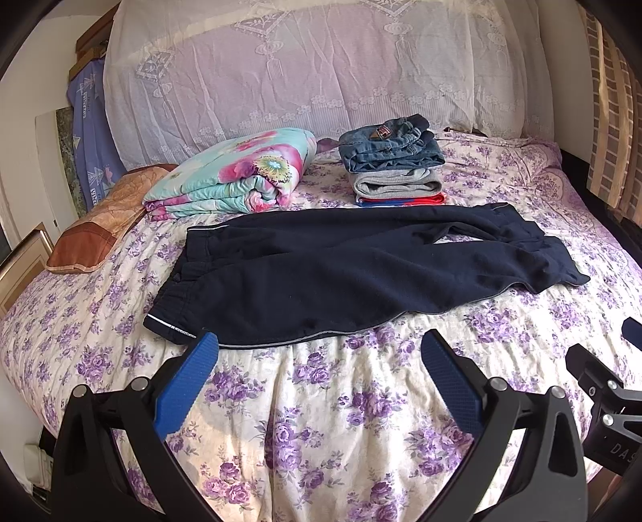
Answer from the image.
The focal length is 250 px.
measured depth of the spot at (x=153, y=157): 80.8 cm
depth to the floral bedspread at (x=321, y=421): 19.0 cm
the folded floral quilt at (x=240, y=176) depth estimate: 50.3 cm
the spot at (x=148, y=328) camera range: 23.8 cm
